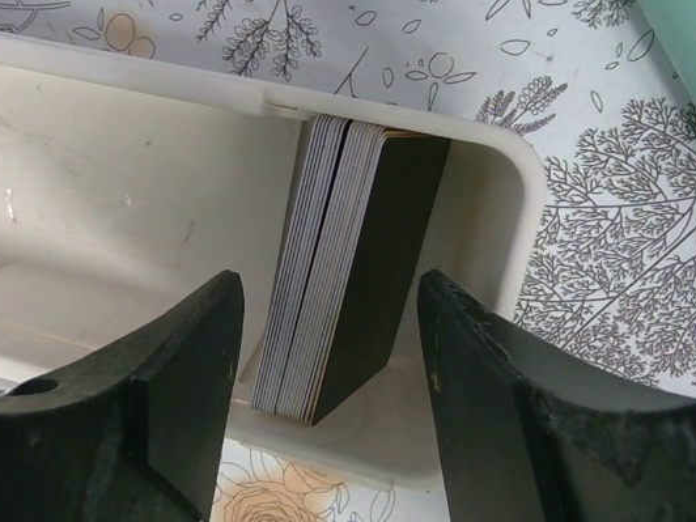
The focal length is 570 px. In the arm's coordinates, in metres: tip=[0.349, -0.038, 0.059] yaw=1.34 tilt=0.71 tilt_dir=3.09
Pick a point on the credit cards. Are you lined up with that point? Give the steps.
Credit cards: at (348, 274)
Going straight down, the gripper lands at: (329, 283)
Offset right in the picture ≈ 0.005 m
Offset up in the picture ≈ 0.003 m
Picture right, in the arm's axes = (cos(yaw), sin(yaw)) = (cos(1.34), sin(1.34)) = (0.229, 0.973)
Picture up, in the arm's axes = (-sin(yaw), cos(yaw)) = (-0.973, 0.229)
Move = offset right * picture right + offset up * picture up = 0.005 * (0.229, 0.973) + 0.003 * (-0.973, 0.229) = (-0.002, 0.006) m
New position = tip + move = (0.349, -0.038) + (-0.002, 0.006) = (0.347, -0.032) m
Length of the move = sqrt((-0.002)^2 + 0.006^2) = 0.006 m
Lined up (within 0.02 m)? 0.006 < 0.02, so yes
